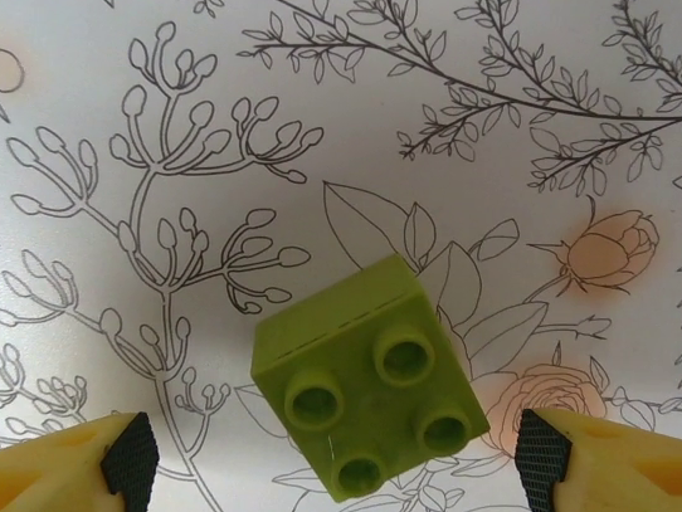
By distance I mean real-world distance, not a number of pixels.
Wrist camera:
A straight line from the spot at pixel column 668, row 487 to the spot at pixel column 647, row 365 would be 1.7 inches long.
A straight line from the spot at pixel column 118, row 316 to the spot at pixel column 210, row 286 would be 0.7 inches long.
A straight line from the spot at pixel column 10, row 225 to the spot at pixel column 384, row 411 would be 2.9 inches long.
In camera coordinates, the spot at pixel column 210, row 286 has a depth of 3.7 inches.
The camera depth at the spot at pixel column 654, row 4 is 3.4 inches.
